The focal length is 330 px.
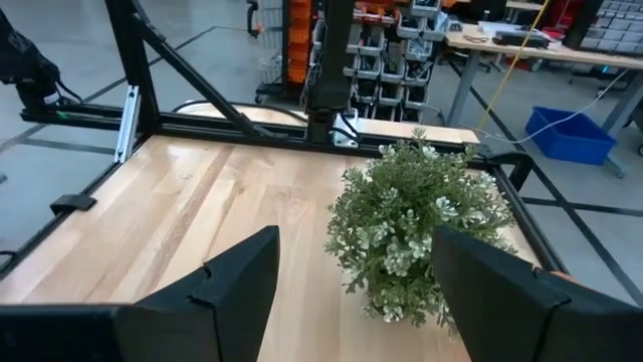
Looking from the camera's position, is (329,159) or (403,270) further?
(329,159)

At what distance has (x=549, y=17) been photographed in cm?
319.5

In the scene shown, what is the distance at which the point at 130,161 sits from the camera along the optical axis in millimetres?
617

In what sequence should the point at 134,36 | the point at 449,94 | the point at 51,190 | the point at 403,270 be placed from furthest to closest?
1. the point at 449,94
2. the point at 51,190
3. the point at 134,36
4. the point at 403,270

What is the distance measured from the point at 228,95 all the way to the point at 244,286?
2.94 metres

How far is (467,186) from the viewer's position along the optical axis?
274 mm

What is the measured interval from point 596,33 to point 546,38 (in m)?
0.31

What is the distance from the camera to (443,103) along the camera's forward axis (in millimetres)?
2999

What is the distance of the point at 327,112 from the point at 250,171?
18.8 cm

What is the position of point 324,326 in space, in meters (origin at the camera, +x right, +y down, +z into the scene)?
(0.000, 0.169, 0.385)

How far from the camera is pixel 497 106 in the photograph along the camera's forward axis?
3126 mm

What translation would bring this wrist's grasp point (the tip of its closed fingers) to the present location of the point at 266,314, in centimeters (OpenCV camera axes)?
(-2.7, 1.9, -1.6)

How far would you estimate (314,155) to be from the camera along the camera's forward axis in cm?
68.2

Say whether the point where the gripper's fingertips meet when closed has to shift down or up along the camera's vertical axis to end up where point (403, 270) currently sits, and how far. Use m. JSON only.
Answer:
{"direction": "down", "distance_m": 0.054}

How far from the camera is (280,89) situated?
110.64 inches

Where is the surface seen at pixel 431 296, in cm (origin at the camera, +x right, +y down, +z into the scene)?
(9.2, 9.7, 27.9)

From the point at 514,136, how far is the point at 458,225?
9.215ft

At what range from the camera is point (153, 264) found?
1.428ft

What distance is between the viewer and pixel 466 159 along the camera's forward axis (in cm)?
31.0

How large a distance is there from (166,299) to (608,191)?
2.80m

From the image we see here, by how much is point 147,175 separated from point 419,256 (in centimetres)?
51.4

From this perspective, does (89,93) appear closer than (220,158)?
No

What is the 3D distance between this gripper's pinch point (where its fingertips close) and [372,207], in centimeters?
21.4

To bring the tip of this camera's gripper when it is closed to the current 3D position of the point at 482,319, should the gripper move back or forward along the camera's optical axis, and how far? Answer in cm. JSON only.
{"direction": "back", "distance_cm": 3.1}

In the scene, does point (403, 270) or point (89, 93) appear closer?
point (403, 270)

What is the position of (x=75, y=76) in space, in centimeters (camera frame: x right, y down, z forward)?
(-213.8, -91.5, 279.7)

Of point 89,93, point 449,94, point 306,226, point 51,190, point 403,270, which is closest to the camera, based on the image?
point 403,270
